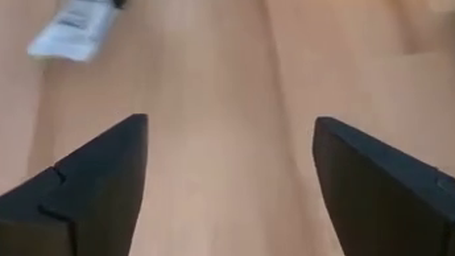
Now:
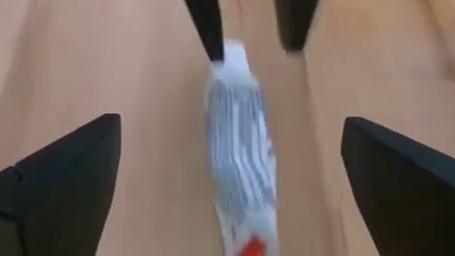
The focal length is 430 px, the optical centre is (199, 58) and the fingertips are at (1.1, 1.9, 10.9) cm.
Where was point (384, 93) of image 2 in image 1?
[350, 75]
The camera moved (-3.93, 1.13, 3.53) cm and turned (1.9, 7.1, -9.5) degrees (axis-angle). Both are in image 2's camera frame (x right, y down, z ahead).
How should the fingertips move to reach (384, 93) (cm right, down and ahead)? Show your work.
In image 1: (350, 75)
Lens distortion: small
Corrected for the turn = (350, 75) rotated by (-1.9, -7.1, 9.5) degrees = (287, 108)
Disparity in x = 287 − 384 = -97 px
Pixels from centre = 287 − 199 = 88 px
Depth = (focal length × move right − pixels from centre × move ahead) / disparity = (430 × (-3.93) − 88 × 3.53) / (-97) = (-1689.9 − 310.64) / (-97) = -2000.54 / (-97) = 20.6 cm
Right of the camera = (x − centre x) × depth / focal length = (384 − 199) × 20.6 / 430 = 8.9 cm
Down from the camera = (y − centre y) × depth / focal length = (93 − 58) × 20.6 / 430 = 1.7 cm
Offset = (right, down, depth) − fingertips = (8.9, 1.7, 20.6) − (1.1, 1.9, 10.9) = (7.8, -0.2, 9.7) cm
Would closing now pinch that exact spot? no
